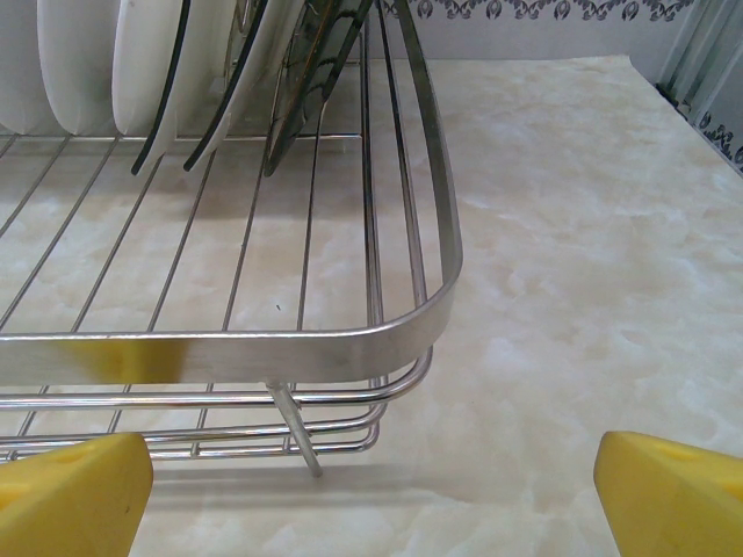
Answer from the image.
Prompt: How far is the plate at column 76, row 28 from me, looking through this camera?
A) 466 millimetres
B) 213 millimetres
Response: B) 213 millimetres

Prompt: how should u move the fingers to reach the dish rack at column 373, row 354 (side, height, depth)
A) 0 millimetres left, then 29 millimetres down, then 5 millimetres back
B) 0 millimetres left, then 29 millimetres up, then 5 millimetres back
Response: B) 0 millimetres left, then 29 millimetres up, then 5 millimetres back

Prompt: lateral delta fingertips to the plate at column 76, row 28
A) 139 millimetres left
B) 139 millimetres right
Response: A) 139 millimetres left

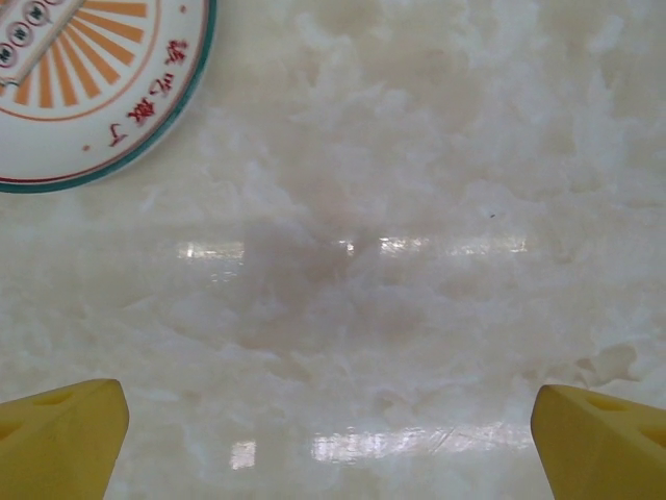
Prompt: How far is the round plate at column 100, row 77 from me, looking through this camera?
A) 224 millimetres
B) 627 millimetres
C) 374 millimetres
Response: A) 224 millimetres

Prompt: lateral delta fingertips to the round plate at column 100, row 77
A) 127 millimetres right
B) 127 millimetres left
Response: B) 127 millimetres left

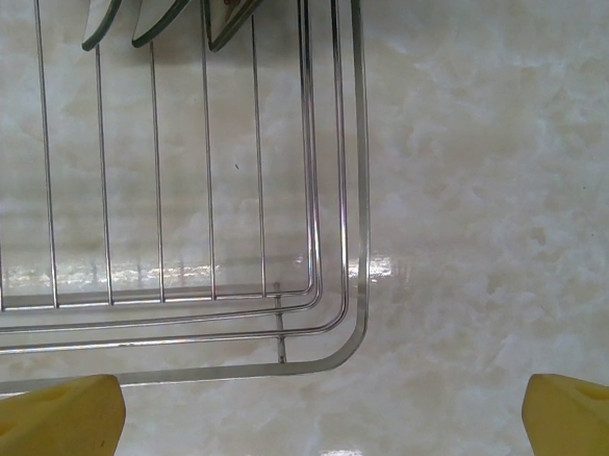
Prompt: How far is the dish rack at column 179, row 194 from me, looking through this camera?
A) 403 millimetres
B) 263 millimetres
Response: B) 263 millimetres

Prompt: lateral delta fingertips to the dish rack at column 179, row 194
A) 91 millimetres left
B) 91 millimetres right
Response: A) 91 millimetres left

